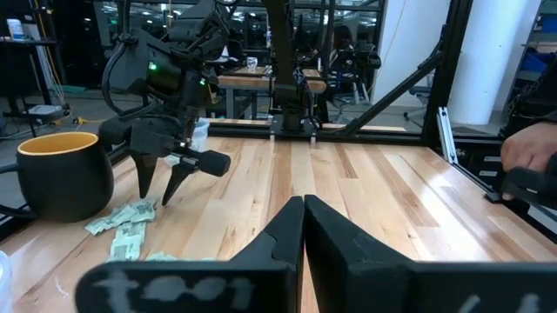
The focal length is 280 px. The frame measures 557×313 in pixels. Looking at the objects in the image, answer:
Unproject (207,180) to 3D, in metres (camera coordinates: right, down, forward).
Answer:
(-0.136, 0.040, 0.527)

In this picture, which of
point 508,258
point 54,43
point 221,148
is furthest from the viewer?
point 54,43

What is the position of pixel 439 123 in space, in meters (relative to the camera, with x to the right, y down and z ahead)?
(0.419, -0.093, 0.736)

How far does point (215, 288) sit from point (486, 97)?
5.264 meters

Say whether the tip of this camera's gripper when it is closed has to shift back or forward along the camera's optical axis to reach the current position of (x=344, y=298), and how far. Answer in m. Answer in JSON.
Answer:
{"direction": "back", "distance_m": 0.048}

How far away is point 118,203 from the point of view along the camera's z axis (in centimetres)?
44.0

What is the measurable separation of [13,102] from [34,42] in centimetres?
80.6

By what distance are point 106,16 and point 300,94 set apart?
15.295 ft

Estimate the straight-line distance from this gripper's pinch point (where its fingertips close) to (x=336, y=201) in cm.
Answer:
38.5

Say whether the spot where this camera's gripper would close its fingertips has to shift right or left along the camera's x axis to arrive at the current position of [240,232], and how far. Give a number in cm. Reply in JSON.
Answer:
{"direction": "left", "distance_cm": 6.5}

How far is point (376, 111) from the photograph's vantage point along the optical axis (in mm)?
766

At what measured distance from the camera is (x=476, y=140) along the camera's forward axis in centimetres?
78.1

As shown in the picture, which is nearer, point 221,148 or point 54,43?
point 221,148

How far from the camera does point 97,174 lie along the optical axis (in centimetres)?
38.6

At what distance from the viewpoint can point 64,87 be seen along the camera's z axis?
419.8cm

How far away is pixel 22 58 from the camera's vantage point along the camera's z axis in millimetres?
3156

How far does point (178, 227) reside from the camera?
39.2 cm

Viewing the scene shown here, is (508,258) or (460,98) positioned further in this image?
(460,98)

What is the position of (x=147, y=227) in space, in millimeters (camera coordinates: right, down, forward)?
(-185, 95, 389)

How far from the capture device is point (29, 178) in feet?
1.139

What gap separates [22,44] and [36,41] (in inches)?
5.91

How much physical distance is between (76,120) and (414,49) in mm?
4800

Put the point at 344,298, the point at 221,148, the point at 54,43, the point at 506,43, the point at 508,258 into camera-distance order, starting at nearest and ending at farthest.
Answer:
the point at 344,298 → the point at 508,258 → the point at 221,148 → the point at 54,43 → the point at 506,43

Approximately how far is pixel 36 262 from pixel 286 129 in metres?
0.580

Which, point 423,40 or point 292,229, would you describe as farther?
point 423,40

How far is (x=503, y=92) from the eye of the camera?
4.532m

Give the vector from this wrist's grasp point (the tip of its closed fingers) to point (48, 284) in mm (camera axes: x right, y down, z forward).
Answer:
(-253, 113, 182)
